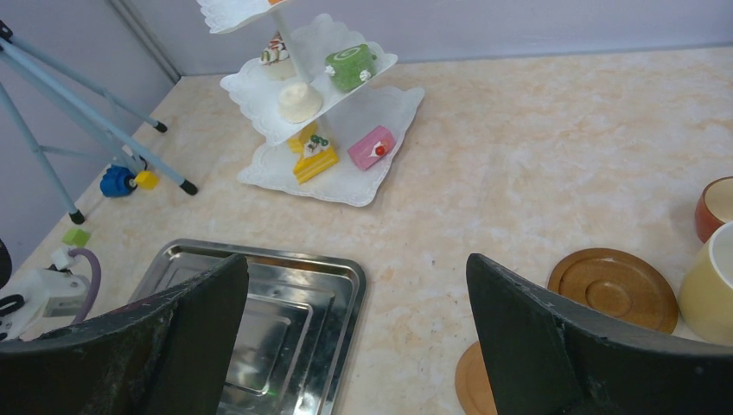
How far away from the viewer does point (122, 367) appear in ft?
0.229

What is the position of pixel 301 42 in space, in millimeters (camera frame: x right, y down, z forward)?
(-95, -241, 537)

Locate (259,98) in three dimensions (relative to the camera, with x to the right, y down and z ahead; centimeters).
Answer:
(-14.6, -15.3, 51.0)

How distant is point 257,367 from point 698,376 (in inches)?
17.75

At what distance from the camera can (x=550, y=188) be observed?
0.464 metres

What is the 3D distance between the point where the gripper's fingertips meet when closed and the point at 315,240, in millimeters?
375

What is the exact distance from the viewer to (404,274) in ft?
1.480

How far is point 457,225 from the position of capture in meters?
0.470

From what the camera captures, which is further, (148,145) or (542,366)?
(148,145)

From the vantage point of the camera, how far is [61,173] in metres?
0.762

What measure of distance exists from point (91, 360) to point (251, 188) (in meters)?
0.576

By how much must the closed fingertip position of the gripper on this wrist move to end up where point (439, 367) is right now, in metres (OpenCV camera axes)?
(0.078, 0.140, 0.231)

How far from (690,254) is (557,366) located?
41.2cm

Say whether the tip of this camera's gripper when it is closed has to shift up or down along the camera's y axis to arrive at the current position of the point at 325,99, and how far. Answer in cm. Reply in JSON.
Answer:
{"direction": "up", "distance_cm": 16.1}

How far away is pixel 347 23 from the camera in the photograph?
2.306 ft

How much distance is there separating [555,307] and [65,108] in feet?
2.329

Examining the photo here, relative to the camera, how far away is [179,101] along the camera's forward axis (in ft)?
2.827

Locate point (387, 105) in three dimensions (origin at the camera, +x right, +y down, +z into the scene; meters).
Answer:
(0.035, -0.173, 0.621)

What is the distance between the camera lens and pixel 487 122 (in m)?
0.559

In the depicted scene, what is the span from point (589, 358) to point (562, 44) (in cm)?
68.3

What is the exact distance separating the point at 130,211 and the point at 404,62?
0.574 m

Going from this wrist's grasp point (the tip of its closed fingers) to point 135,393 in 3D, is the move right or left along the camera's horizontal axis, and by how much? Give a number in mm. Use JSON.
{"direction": "left", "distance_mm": 42}

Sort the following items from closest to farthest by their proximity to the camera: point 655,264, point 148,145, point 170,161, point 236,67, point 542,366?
1. point 542,366
2. point 655,264
3. point 170,161
4. point 148,145
5. point 236,67

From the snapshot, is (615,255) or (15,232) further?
(15,232)

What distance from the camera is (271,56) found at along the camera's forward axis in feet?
1.652

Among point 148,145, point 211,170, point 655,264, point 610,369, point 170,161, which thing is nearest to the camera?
point 610,369

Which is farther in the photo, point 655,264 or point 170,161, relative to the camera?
point 170,161
